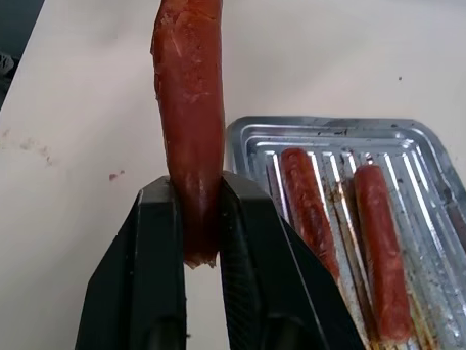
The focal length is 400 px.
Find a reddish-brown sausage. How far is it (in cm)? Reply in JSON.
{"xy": [191, 82], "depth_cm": 9.0}
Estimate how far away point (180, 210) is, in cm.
8.1
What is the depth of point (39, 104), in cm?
24.5
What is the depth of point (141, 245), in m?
0.069
